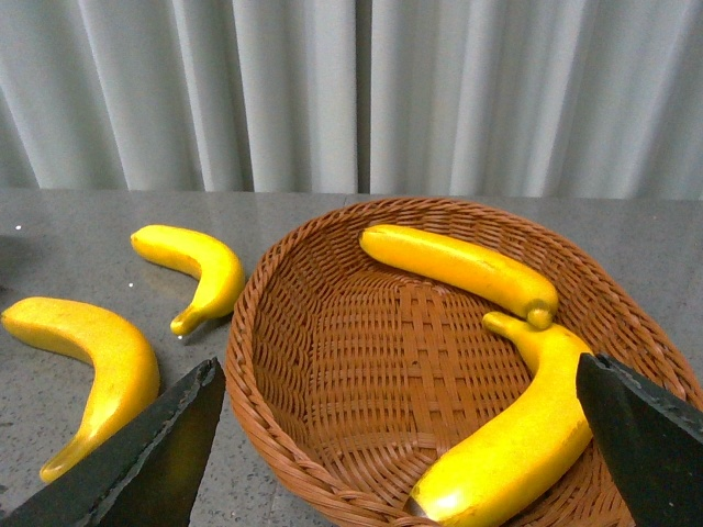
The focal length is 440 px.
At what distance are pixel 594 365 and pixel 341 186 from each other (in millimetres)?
576

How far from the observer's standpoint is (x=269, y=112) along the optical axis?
599 millimetres

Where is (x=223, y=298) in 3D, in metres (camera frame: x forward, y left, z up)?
(0.356, 0.105, -0.024)

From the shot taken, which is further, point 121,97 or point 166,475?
point 121,97

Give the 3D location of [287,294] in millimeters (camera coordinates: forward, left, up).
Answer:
(334, 50, -20)

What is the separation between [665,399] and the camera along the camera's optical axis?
77 mm

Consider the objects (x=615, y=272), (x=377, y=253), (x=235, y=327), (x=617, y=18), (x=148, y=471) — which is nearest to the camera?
(x=148, y=471)

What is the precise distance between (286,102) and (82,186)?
353 mm

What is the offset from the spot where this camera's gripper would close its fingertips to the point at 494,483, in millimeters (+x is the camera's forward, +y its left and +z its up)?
(93, -56, -73)

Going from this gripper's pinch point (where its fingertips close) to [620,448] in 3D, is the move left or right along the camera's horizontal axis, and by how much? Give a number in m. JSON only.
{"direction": "right", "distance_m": 0.042}

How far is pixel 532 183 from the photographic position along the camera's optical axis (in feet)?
2.081

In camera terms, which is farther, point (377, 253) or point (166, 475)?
point (377, 253)

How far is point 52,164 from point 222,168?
260 millimetres

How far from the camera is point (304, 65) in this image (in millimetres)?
584

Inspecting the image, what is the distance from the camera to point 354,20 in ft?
1.746

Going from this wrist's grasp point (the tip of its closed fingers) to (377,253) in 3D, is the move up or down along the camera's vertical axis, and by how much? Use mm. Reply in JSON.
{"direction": "up", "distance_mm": 37}

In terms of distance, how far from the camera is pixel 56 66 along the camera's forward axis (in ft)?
1.958

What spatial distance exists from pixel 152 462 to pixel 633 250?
0.548 meters

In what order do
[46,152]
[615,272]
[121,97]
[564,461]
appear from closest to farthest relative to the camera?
[564,461] → [615,272] → [121,97] → [46,152]

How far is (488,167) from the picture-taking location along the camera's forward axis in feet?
2.098

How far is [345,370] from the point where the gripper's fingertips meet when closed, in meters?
0.212

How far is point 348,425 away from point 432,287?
170 millimetres

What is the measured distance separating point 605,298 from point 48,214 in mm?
648

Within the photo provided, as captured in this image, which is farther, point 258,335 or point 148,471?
point 258,335

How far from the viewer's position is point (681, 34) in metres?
0.520

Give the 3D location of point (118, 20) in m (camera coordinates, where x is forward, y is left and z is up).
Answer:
(0.552, 0.298, 0.317)

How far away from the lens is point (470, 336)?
1.108 ft
